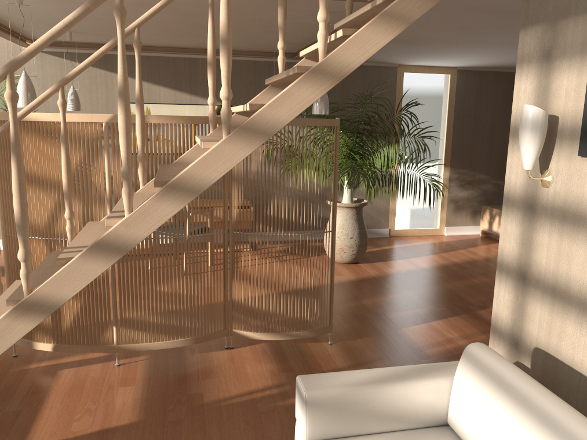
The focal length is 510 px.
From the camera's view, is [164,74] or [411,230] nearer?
[164,74]

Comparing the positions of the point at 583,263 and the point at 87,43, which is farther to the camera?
the point at 87,43

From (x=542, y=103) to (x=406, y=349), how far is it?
210cm

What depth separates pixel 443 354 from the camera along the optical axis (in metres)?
3.68

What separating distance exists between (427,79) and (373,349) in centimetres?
464

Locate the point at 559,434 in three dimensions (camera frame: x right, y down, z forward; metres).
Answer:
(0.82, 0.66, 1.58)

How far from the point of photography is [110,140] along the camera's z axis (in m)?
6.38

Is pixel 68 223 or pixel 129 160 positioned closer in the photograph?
pixel 129 160

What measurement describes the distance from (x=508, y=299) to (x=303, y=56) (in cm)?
179

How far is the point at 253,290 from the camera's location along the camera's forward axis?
11.7ft

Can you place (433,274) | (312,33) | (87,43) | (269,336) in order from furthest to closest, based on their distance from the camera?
(87,43) → (433,274) → (312,33) → (269,336)

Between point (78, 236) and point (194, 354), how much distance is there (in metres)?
1.34

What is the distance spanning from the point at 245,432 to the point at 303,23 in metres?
3.45

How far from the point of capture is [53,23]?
4.83m

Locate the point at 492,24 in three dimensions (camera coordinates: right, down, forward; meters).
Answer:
(1.57, -1.55, 4.06)

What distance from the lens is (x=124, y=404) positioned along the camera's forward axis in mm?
2954

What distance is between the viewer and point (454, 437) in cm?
205

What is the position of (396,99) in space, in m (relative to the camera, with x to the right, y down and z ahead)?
(1.41, -1.66, 7.07)

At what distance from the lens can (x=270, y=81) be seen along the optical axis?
2.94 metres

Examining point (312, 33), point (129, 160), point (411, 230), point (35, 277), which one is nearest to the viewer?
point (129, 160)

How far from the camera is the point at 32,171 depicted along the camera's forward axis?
125 inches

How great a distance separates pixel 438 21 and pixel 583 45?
6.93ft

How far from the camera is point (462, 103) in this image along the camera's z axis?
287 inches
